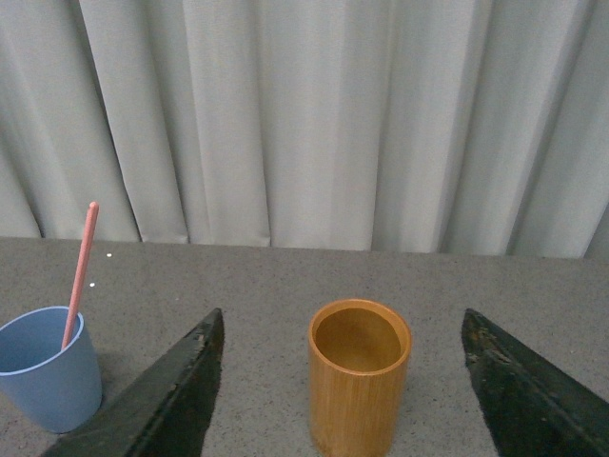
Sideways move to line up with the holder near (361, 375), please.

Right by 3.5 cm

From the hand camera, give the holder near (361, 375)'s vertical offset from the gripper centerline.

Down by 16.9 cm

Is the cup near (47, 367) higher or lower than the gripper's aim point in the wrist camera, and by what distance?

Down by 18.6 cm

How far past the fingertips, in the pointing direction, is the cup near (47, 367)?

About 14.0 cm

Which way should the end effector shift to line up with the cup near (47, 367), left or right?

Left

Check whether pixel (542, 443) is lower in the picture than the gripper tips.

Yes

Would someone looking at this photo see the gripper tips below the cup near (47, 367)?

No

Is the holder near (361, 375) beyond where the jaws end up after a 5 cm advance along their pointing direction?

Yes

